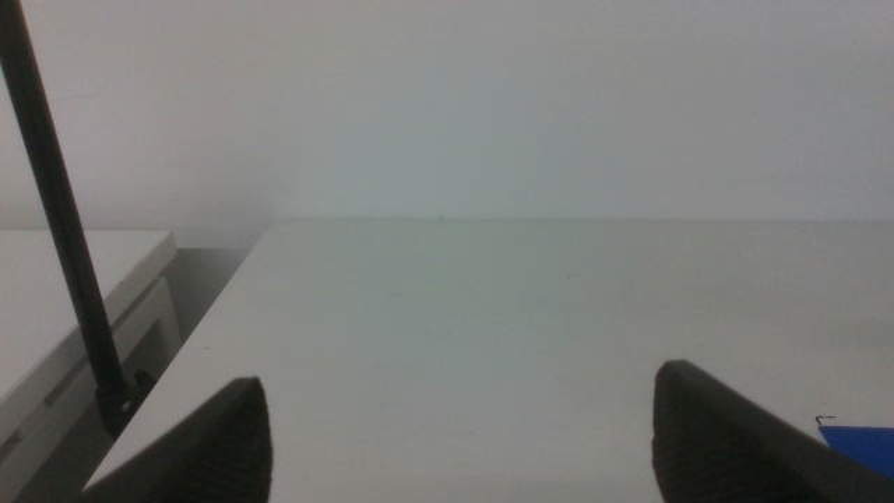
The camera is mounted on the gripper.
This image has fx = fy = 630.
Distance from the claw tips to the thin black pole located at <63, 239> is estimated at 391 millimeters.
